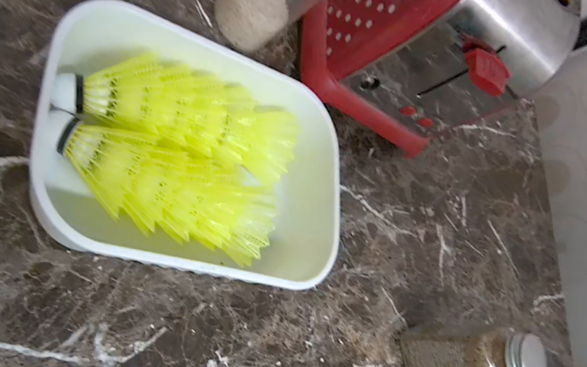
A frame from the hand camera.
Q: From the camera, how far is point (519, 287)? Reply in plain English.
A: It's 70.9cm away.
Q: distance point (266, 265) and point (137, 22)
Reply in plain English.
A: They're about 21.5cm apart.
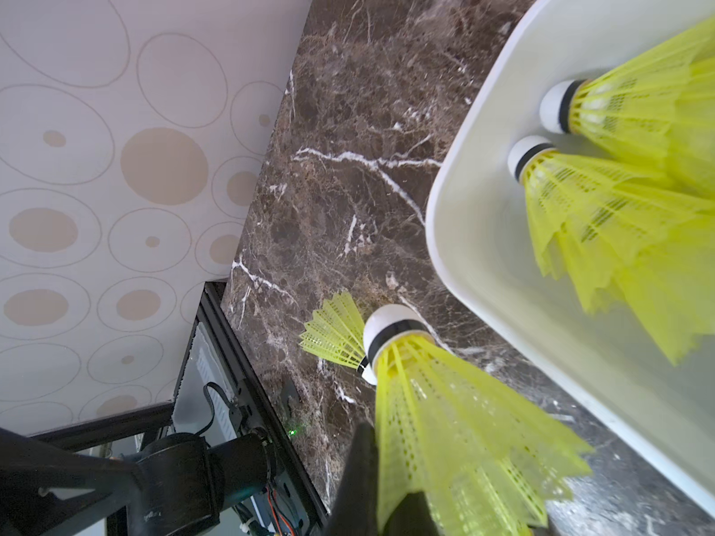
Q: From the camera, how far is point (319, 491)? Reply in plain English.
A: It's 32.8cm away.
Q: distance point (352, 273) and point (569, 199)
Reply in plain English.
A: They're about 20.5cm apart.
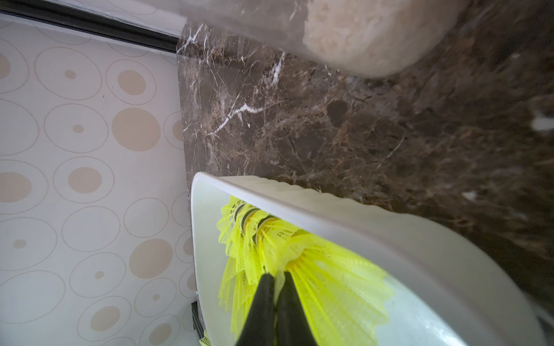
Q: From the camera, how far is point (79, 119)? Reply in plain English.
A: It's 44.8cm away.
Q: distance point (495, 50) and point (293, 269)
Reply in plain English.
A: They're about 12.1cm apart.
